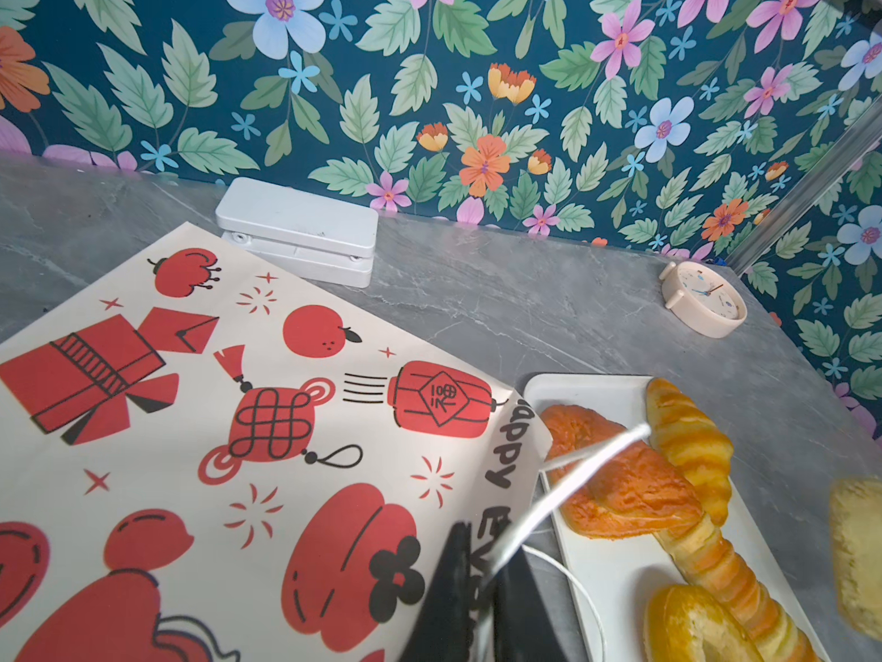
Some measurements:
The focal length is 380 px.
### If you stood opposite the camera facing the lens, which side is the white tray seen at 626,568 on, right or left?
Left

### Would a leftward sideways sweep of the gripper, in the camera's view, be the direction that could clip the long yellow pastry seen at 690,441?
No

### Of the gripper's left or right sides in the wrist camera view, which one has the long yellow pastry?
Right

